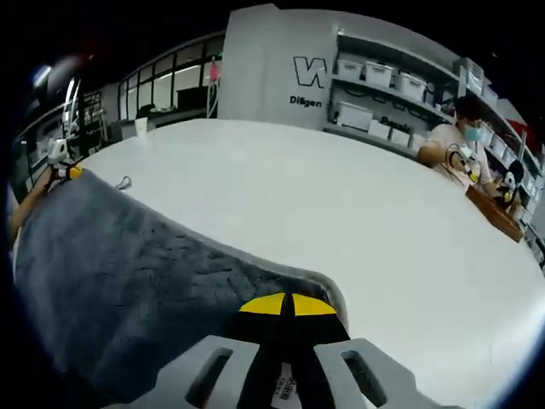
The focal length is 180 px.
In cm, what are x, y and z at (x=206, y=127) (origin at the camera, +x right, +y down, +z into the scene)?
(-34.1, -37.9, 67.9)

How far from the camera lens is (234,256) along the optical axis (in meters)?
0.15

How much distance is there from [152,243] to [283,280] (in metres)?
0.13

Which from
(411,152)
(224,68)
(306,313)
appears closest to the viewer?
(306,313)

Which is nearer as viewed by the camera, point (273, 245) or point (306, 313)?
point (306, 313)

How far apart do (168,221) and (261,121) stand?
104.13 inches

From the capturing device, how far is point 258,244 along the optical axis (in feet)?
0.54

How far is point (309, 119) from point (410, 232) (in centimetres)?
250.1

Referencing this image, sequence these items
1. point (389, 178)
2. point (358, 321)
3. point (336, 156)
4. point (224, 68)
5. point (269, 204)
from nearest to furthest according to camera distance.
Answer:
point (358, 321) → point (269, 204) → point (389, 178) → point (336, 156) → point (224, 68)

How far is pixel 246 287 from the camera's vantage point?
12.5 centimetres

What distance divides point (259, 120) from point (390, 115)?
1.89 meters

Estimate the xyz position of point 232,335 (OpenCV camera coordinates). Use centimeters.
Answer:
(-2.2, 5.3, 6.2)

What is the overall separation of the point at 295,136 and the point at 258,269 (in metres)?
0.56

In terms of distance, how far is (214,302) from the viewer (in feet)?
0.35

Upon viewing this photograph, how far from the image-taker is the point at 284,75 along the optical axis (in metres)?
2.01

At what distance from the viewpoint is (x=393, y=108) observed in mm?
1783

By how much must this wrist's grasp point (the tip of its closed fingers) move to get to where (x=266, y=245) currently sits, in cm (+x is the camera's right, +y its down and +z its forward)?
(-2.7, -2.5, 3.5)

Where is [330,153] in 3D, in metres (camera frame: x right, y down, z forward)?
(0.129, -0.162, 0.463)

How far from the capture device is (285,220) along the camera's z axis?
19.8cm

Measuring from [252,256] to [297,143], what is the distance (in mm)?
438

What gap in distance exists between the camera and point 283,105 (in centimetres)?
227.4

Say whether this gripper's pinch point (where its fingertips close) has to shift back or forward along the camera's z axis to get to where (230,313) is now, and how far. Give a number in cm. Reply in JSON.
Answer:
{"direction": "back", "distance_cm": 2.4}

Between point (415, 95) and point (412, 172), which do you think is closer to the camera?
point (412, 172)

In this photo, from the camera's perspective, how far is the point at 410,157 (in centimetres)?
191.3

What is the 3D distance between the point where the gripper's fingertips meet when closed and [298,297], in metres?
0.03

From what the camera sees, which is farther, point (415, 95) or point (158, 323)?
point (415, 95)

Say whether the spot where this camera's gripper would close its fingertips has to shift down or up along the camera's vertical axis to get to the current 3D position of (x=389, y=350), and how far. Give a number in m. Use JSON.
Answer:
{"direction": "down", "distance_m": 0.043}
